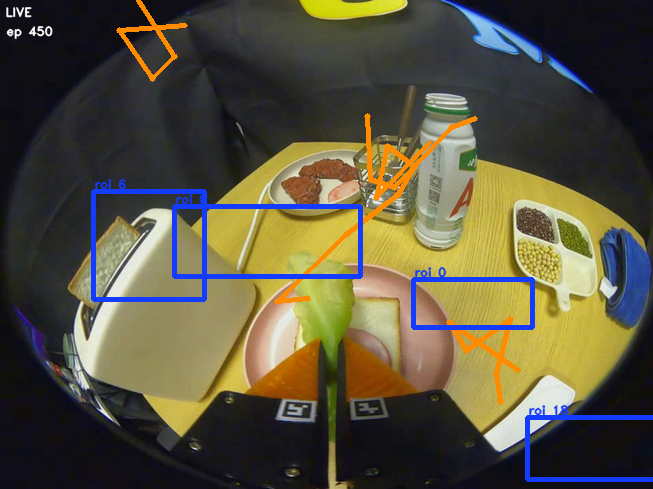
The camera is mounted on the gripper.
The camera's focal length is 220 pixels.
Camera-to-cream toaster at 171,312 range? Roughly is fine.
144 mm.

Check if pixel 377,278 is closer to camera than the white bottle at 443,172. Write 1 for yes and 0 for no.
0

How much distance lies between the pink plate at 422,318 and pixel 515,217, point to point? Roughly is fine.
Best guess: 207 mm.

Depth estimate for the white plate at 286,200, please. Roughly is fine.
About 362 mm from the camera.

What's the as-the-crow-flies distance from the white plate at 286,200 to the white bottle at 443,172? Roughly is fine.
Straight line: 263 mm.

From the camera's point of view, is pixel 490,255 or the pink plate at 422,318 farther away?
That's pixel 490,255.

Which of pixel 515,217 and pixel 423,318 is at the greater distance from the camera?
Pixel 515,217 is the farther one.

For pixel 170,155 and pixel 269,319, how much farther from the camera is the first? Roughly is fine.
Just about 318 mm.

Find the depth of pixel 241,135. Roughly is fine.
It's about 719 mm away.

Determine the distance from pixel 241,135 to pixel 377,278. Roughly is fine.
Just about 837 mm.

